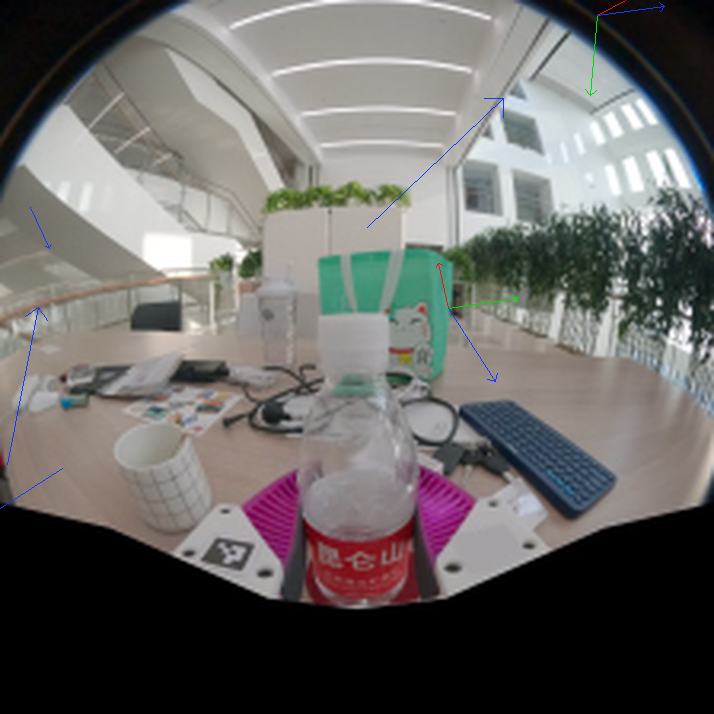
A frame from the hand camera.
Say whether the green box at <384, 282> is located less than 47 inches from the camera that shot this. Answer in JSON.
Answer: {"estimate": true}
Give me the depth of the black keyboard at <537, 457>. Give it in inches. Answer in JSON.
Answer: {"estimate_in": 10.5}
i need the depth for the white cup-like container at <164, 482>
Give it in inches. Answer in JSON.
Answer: {"estimate_in": 6.1}
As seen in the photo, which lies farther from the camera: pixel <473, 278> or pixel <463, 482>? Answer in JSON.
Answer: {"estimate": "pixel <473, 278>"}
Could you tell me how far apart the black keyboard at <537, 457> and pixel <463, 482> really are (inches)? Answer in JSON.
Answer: {"estimate_in": 4.0}
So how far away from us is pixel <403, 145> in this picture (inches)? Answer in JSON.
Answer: {"estimate_in": 226.2}
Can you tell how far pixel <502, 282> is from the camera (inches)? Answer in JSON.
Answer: {"estimate_in": 141.2}
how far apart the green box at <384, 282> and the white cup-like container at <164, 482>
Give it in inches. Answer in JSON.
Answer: {"estimate_in": 18.0}
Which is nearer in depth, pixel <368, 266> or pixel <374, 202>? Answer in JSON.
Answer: {"estimate": "pixel <368, 266>"}
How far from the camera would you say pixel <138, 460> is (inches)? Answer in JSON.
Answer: {"estimate_in": 7.3}
